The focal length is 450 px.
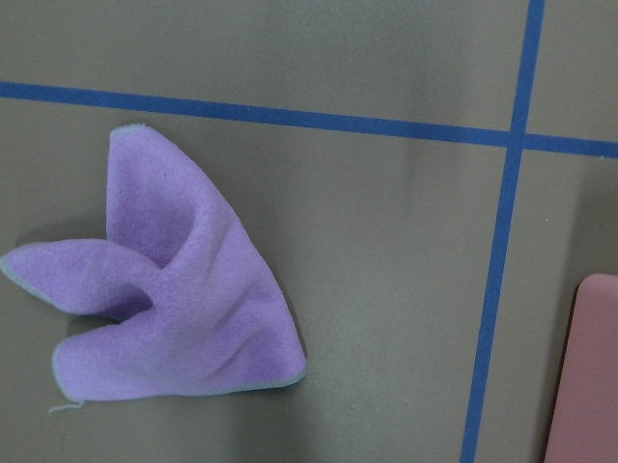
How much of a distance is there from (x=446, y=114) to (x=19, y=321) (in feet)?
1.056

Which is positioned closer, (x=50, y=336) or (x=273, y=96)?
(x=273, y=96)

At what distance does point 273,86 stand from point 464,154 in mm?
131

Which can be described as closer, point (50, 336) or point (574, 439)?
point (574, 439)

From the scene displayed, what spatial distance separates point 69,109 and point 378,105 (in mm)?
201

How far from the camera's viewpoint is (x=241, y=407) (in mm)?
313

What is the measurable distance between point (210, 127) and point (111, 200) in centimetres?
7.8

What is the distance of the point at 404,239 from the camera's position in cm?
29.6

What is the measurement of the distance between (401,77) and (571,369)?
0.720 ft

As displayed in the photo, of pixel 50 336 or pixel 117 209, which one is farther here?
pixel 50 336

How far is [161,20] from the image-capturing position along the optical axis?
0.284 m

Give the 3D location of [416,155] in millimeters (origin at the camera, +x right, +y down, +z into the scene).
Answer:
(69, -48, 290)

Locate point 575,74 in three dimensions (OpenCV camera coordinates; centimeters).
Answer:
(16.8, -9.9, 28.2)

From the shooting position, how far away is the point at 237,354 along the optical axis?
0.929 ft

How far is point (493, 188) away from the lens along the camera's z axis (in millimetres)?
291

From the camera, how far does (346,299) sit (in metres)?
0.302

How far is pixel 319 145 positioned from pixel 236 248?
0.088 metres

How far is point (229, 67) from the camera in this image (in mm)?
286

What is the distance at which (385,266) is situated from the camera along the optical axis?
0.980 ft

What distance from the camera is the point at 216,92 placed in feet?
0.946

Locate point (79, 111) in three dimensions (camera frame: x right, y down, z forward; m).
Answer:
(-0.151, -0.078, 0.292)
